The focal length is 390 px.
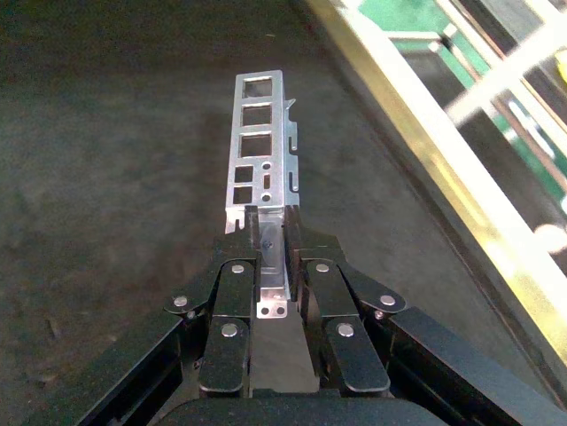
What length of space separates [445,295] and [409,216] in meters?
0.07

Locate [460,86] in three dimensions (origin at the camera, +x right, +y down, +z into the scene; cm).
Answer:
(71.5, -51.4, 163.7)

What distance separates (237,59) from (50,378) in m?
0.26

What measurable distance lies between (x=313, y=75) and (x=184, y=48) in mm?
120

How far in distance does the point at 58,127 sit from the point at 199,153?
0.08 m

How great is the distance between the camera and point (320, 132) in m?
0.32

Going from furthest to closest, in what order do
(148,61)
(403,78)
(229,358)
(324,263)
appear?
(403,78) > (148,61) > (324,263) > (229,358)

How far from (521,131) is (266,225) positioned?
185.1cm

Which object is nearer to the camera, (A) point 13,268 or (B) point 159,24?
(A) point 13,268

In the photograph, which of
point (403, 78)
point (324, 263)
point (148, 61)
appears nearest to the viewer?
point (324, 263)

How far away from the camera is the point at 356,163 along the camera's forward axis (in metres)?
0.33

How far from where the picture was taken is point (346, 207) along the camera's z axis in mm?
295

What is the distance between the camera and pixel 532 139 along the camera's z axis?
169.2 cm

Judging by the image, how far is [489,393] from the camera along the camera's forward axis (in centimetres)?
8.1

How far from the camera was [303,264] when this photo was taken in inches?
5.13

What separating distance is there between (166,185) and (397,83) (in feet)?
0.94

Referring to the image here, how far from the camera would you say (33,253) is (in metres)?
0.17

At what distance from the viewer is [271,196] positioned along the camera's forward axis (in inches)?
7.10

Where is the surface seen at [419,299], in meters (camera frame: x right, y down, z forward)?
(0.097, 0.062, 0.286)

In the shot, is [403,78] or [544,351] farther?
[403,78]

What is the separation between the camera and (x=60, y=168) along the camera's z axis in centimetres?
19.7

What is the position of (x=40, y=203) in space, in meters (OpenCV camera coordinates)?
(-0.123, -0.005, 0.183)

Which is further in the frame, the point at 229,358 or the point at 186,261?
the point at 186,261
